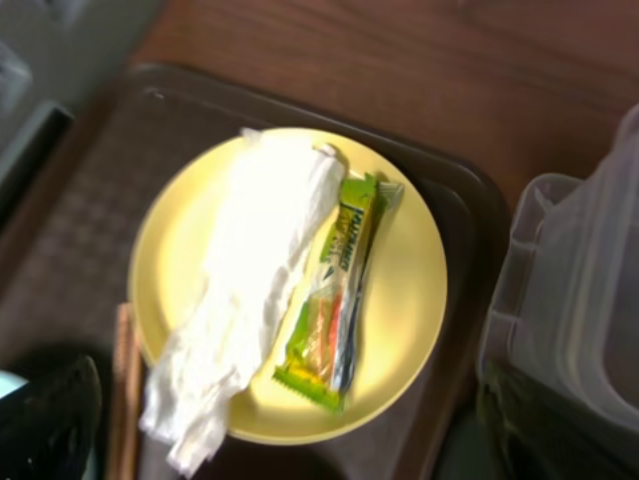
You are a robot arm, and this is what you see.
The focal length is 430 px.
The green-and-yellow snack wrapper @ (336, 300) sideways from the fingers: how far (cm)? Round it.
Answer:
My estimate is 3 centimeters to the right.
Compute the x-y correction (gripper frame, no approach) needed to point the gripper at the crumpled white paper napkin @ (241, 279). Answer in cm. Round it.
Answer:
Move the gripper 3 centimeters to the left and 6 centimeters down.
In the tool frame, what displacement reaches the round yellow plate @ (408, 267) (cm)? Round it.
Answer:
Using the gripper's own axes, the move from the fingertips to the round yellow plate @ (408, 267) is 7 centimeters to the right, 5 centimeters down and 15 centimeters forward.
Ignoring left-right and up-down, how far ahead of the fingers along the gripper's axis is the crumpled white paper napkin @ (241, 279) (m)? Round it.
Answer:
The crumpled white paper napkin @ (241, 279): 0.15 meters.
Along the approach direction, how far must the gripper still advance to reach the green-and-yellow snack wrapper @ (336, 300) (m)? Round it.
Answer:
Close to 0.14 meters.
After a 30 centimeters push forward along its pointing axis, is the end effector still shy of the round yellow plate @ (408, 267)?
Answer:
no
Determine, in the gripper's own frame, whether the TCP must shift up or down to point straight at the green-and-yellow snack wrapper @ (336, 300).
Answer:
You'd move down.
